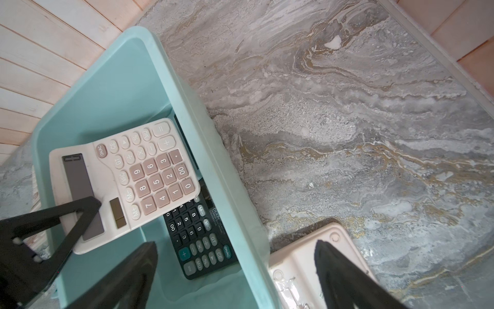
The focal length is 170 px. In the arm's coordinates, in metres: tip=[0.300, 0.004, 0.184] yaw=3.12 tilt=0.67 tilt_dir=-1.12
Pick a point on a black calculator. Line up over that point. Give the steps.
Black calculator: at (197, 232)
Going straight down, the gripper lands at: (277, 203)
Offset right in the picture ≈ -0.118 m
Offset up in the picture ≈ -0.044 m
Picture right, in the arm's axes = (cos(yaw), sin(yaw)) = (cos(3.12), sin(3.12)) = (-1.000, 0.022)
Picture up, in the arm's axes = (-sin(yaw), cos(yaw)) = (-0.022, -1.000)
Move = offset right × picture right + offset up × picture up = -0.118 × (-1.000, 0.022) + (-0.044) × (-0.022, -1.000) = (0.119, 0.041) m
Target = tip + move = (0.300, 0.004) + (0.119, 0.041) = (0.419, 0.045) m
Distance to move = √(0.119² + 0.041²) = 0.126 m
Lined up before the move (within 0.02 m)? 0.126 ≥ 0.02, so no
